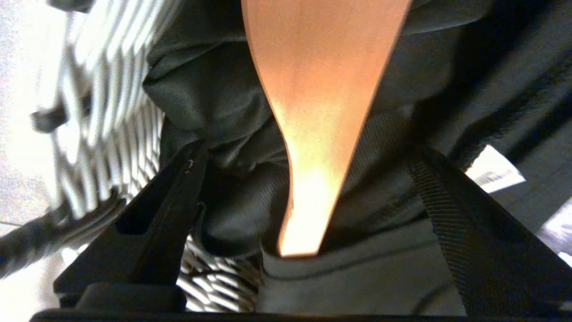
[request] What's the z-distance of the point at <20, 65> from the camera? (in millimetres) Just the number.
[reply] 352
[request] What's the z-distance of the point at <13, 140> from the camera? (in millimetres) Just the number.
[reply] 407
[request] What's the z-distance of the point at <196, 255> from the camera? (in millimetres) Just the number.
[reply] 215
